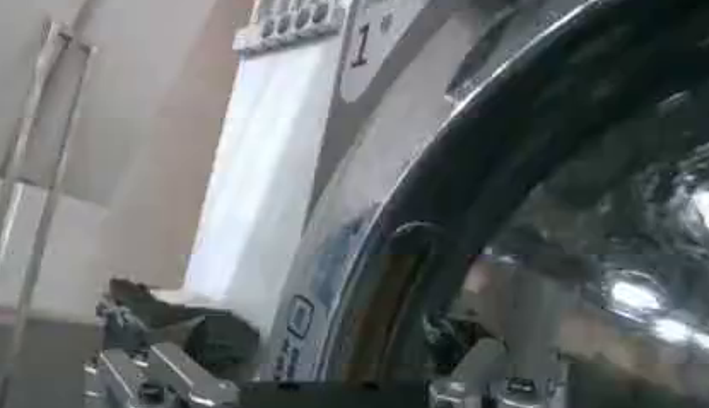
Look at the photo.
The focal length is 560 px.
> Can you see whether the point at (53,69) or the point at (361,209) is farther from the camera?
The point at (53,69)
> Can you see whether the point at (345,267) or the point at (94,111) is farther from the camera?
The point at (94,111)
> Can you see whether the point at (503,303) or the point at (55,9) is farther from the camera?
The point at (55,9)
